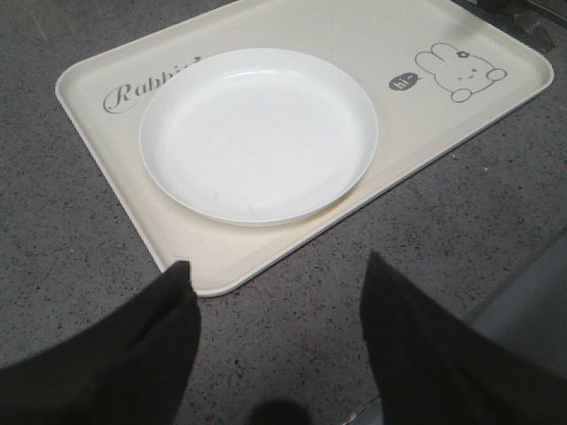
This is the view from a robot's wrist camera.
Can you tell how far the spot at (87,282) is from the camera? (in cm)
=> 28.5 centimetres
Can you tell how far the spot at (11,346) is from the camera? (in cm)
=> 26.1 centimetres
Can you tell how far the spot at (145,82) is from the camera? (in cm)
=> 39.6 centimetres
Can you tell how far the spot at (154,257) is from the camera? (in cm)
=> 28.3 centimetres
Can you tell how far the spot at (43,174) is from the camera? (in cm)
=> 33.8 centimetres
